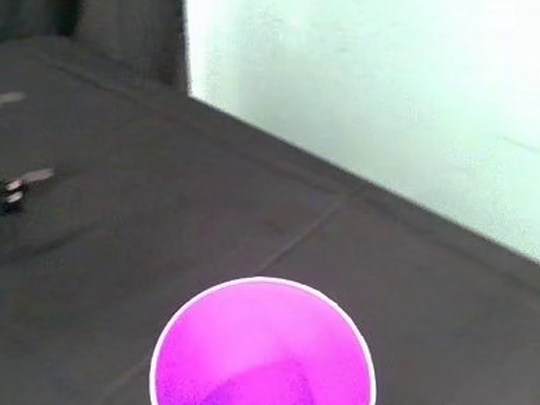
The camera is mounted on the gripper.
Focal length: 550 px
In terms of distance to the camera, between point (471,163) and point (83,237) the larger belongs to point (471,163).
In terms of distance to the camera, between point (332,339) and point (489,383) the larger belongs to point (489,383).
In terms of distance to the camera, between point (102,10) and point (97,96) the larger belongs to point (102,10).
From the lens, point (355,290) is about 44.0 cm away.
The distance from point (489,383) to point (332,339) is 26.2 cm.
